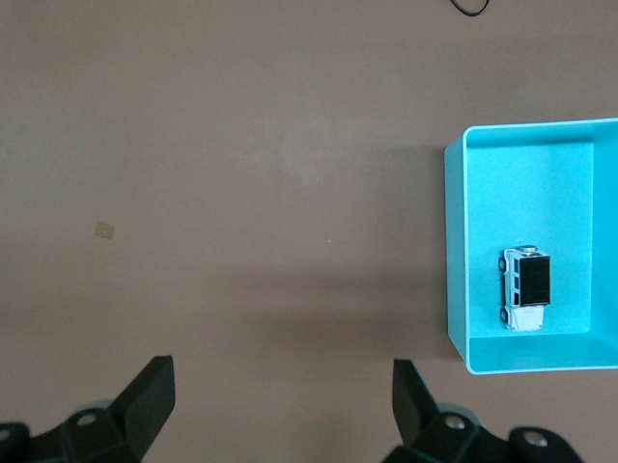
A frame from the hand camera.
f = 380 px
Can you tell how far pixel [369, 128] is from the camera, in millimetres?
about 559 mm
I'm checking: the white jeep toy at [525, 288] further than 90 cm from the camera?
nope
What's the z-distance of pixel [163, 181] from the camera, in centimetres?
about 57.5 cm
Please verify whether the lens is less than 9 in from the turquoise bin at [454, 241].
nope
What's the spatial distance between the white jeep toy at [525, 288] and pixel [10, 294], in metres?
about 0.792 m
